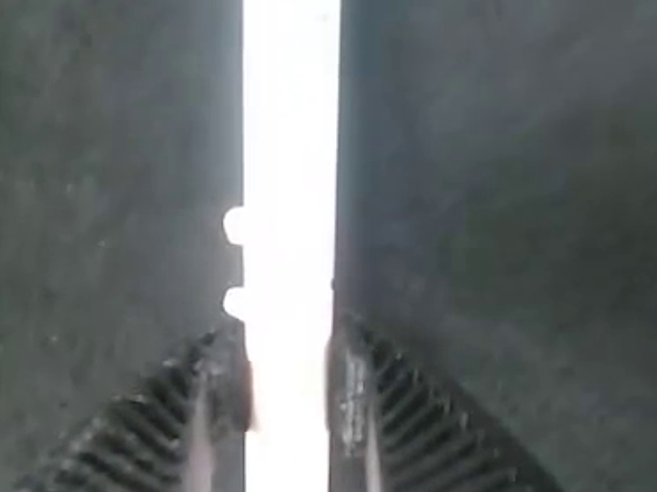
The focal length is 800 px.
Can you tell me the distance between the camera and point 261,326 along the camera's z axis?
0.425 ft

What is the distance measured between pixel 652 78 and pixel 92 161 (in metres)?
0.087

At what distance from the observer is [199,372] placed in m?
0.116

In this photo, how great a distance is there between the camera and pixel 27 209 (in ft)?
0.440

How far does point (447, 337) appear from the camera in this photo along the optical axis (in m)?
0.141

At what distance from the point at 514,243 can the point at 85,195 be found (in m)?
0.071

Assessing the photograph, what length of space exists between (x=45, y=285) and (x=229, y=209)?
3.6 cm

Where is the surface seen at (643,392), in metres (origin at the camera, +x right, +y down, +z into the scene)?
(0.057, 0.026, 0.145)

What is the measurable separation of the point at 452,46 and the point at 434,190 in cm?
2.3

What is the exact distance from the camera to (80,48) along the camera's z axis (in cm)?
12.1

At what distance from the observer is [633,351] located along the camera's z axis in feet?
0.462

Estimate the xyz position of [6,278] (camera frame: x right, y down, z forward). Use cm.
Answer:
(-5.6, 0.6, 14.0)

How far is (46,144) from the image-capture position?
12.9 cm

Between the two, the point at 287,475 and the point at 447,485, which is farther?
the point at 287,475

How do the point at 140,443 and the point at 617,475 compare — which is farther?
the point at 617,475

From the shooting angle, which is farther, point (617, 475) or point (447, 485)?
point (617, 475)

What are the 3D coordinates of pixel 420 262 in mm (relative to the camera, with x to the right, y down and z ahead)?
(16, 3, 135)

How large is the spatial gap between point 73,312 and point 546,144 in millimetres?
85

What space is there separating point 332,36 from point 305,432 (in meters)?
0.066

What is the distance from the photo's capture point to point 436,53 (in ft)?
0.390

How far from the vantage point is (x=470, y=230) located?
132 mm
